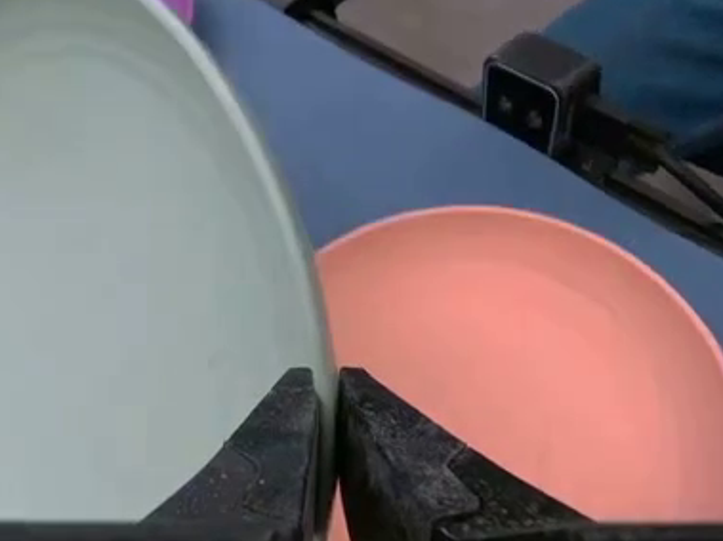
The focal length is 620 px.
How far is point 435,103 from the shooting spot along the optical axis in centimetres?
35.5

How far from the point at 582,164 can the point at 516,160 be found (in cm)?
3.0

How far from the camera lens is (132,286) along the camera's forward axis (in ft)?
0.438

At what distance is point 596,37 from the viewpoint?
58.8cm

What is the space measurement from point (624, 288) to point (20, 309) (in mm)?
215

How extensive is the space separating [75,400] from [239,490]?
10.0cm

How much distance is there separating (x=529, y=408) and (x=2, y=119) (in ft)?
0.680

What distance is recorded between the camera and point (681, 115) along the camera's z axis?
58.4 centimetres

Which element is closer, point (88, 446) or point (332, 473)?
point (332, 473)

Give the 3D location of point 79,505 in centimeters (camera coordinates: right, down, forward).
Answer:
(-6.9, 5.8, 14.0)

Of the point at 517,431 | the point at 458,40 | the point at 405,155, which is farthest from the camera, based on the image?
the point at 458,40

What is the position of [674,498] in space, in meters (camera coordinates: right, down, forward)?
(0.101, 0.075, 0.214)

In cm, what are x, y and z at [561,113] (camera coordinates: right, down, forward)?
(8.8, -7.0, 29.3)

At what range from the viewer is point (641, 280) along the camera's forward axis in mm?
250

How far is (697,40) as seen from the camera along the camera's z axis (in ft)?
1.868

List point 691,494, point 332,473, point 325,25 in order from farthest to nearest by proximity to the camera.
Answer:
point 325,25 → point 691,494 → point 332,473

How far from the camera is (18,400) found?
150 mm

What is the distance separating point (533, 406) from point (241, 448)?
197 mm

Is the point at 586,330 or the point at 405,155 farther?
the point at 405,155

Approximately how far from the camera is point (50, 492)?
0.145 meters

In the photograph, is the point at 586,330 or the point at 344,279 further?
the point at 344,279

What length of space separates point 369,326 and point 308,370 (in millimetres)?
182

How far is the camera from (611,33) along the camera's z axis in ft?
1.919
